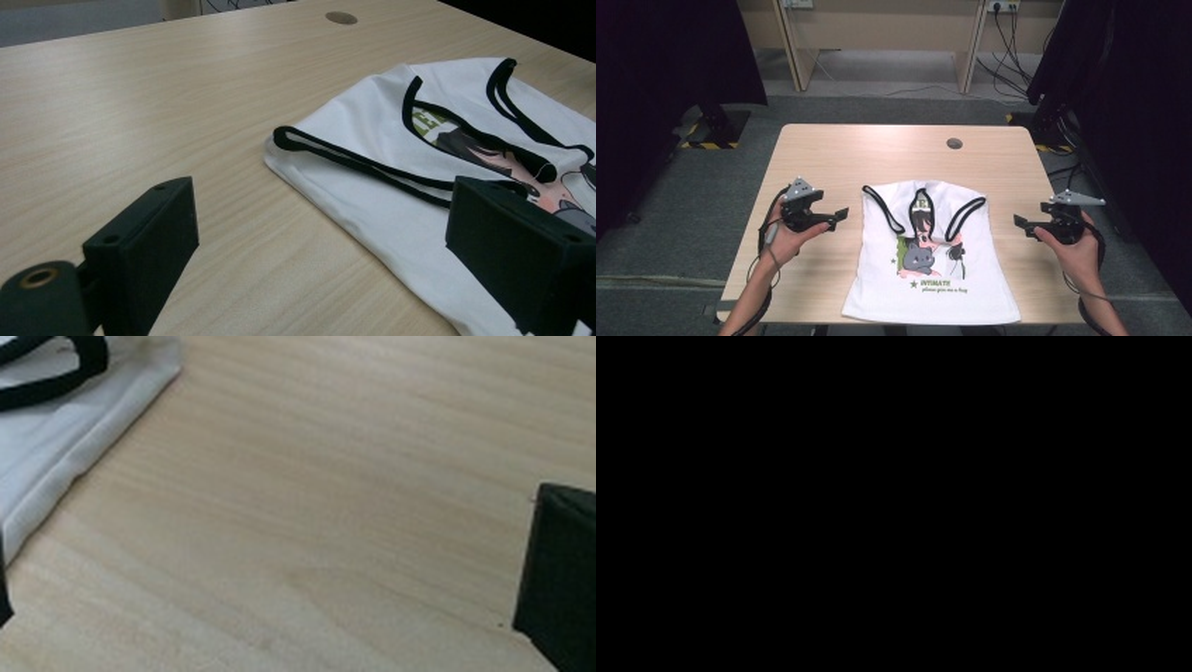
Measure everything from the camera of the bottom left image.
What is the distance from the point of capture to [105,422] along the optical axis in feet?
0.623

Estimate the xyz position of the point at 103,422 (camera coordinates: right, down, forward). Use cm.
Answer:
(-6.3, -2.6, 18.9)

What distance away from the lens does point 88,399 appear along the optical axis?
190mm

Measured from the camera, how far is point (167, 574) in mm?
166

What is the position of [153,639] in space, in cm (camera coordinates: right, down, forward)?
(-3.7, 3.5, 15.6)

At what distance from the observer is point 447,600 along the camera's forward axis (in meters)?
0.169

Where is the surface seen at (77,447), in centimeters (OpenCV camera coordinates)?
(-6.8, -1.7, 18.2)

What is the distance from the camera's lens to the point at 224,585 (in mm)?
166

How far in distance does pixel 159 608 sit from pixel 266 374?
0.090 m

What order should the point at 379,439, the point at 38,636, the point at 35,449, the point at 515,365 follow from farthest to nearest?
1. the point at 515,365
2. the point at 379,439
3. the point at 35,449
4. the point at 38,636

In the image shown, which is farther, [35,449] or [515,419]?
[515,419]

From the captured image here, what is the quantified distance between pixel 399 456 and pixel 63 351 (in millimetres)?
115

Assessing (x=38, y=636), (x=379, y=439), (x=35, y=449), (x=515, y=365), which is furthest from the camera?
(x=515, y=365)

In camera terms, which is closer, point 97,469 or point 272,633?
point 272,633

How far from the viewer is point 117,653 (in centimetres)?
15.3

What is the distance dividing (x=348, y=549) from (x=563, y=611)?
0.084 m

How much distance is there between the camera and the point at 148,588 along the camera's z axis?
0.536 feet

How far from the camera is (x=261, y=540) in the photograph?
0.174 meters

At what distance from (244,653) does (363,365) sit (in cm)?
10.8

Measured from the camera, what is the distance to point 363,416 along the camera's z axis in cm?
20.1

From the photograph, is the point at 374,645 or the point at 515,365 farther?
the point at 515,365

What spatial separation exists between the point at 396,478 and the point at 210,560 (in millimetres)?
61

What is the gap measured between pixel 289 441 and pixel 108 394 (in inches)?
2.42
